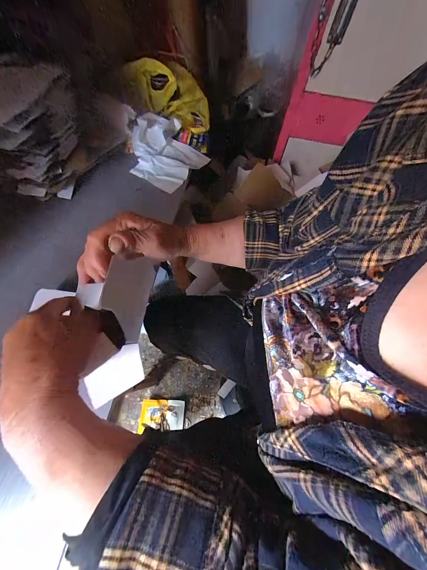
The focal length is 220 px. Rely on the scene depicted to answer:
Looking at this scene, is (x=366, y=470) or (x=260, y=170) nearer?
(x=366, y=470)

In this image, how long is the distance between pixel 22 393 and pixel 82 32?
0.636 metres

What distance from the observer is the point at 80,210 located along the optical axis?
527mm

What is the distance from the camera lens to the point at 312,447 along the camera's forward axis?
135 mm

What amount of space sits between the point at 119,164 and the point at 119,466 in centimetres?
59.9

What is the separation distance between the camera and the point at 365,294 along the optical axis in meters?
0.160

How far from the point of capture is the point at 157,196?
642 mm

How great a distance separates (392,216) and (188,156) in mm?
543

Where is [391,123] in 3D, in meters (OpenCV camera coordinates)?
(0.119, -0.108, 0.146)

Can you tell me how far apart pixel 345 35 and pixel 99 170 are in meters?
0.731

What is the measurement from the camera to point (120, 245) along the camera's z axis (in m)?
0.217

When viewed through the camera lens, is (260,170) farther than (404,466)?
Yes

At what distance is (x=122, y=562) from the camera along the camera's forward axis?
12.2 cm

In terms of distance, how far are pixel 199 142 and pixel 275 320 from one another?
0.575 metres

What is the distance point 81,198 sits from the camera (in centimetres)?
51.0

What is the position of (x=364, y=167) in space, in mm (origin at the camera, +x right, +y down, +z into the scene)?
(114, -89, 165)

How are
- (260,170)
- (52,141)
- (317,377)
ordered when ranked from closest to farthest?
(317,377) < (52,141) < (260,170)

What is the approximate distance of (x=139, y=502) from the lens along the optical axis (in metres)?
0.138

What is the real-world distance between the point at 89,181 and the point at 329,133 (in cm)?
78.6

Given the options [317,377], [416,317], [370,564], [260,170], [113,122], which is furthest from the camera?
[260,170]

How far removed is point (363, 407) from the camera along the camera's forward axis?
0.455 feet

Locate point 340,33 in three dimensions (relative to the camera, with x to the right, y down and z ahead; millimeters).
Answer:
(328, -649, 563)

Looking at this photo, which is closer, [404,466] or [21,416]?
[404,466]
